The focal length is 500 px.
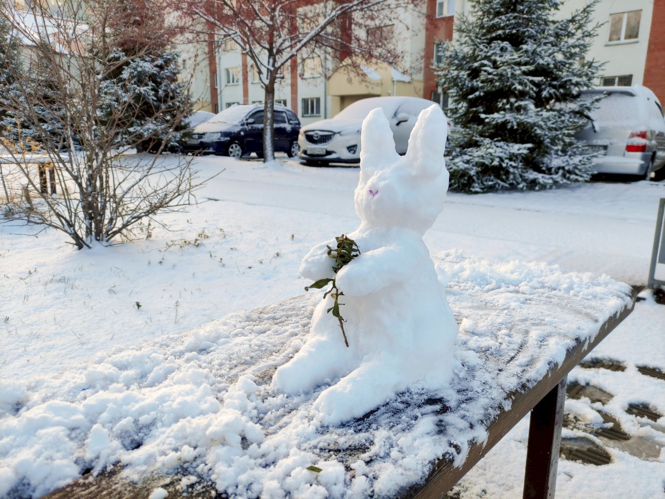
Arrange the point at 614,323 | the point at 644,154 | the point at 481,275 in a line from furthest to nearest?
the point at 644,154, the point at 481,275, the point at 614,323

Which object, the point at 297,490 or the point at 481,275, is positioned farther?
the point at 481,275

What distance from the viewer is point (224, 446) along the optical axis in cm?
113

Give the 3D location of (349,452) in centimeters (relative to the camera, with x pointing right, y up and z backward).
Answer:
(4, -46, -114)

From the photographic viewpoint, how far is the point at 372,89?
2173 centimetres

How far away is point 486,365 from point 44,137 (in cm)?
396

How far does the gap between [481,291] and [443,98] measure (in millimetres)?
22149

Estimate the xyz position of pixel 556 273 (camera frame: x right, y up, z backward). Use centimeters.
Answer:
(118, -13, -262)

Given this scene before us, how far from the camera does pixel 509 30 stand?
8.47 meters

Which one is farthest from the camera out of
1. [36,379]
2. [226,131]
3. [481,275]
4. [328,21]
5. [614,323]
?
[226,131]

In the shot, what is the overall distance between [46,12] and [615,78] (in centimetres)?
2059

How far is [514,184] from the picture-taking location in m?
8.71

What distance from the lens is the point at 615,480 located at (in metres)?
2.04

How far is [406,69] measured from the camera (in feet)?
44.1

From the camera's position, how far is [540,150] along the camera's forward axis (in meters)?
8.66

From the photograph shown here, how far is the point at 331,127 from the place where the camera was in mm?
11625

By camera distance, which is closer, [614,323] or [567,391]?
[614,323]

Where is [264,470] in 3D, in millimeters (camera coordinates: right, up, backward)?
(-145, -471, -1061)

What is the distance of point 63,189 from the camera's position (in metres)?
4.37

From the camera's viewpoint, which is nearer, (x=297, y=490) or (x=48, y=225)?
(x=297, y=490)

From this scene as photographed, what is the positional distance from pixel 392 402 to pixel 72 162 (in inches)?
158

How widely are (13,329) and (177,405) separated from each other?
7.46 feet

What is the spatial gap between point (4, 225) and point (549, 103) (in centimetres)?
862
